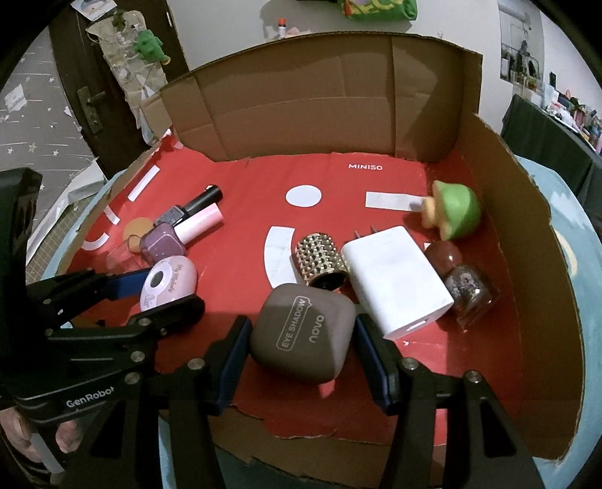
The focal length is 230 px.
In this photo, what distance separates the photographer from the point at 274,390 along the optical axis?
111 mm

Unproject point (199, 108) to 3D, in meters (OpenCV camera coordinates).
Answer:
(-0.126, -0.188, 0.218)

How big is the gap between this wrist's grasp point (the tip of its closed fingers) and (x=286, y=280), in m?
0.04

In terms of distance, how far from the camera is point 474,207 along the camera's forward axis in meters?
0.12

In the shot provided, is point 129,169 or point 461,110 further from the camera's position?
point 129,169

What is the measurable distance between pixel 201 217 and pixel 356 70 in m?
0.19

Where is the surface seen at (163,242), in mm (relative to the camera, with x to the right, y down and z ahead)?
(-109, -15, 159)

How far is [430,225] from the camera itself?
147 mm

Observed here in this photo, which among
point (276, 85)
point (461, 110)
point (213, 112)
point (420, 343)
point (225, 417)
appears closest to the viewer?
point (225, 417)

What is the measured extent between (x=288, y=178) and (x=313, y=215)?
0.06m

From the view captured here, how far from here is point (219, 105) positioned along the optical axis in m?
0.21

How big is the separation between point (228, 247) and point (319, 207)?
0.272 ft

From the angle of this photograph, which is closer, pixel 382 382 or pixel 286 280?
pixel 382 382

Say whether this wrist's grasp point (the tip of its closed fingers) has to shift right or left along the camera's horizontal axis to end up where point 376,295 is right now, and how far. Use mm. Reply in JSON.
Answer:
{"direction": "right", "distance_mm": 36}

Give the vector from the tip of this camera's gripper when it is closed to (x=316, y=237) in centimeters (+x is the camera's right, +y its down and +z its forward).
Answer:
(0.8, -5.0, 0.9)

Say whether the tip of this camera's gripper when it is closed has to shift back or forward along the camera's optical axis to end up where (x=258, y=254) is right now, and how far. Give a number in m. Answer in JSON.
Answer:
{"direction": "forward", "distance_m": 0.041}

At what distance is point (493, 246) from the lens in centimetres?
11.2

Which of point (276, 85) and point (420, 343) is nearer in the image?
point (420, 343)

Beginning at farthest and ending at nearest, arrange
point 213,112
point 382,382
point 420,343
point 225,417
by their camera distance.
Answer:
point 213,112
point 420,343
point 225,417
point 382,382

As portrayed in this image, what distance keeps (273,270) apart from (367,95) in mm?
184

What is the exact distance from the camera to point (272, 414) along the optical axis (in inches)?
3.88

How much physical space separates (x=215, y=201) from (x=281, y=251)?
0.337ft

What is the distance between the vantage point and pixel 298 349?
99mm

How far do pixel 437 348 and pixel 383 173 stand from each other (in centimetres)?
16.8

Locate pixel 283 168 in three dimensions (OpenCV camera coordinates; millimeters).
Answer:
(-20, -102, 238)

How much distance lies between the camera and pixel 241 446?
0.07 meters

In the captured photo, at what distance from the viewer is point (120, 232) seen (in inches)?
7.68
